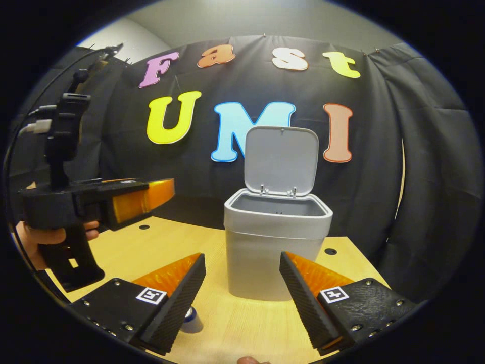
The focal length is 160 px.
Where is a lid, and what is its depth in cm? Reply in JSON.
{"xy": [280, 145], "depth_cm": 37.6}
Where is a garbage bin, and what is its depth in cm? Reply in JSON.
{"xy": [278, 218], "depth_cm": 22.1}
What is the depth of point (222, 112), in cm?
61.4
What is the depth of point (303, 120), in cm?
57.9
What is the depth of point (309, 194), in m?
0.397
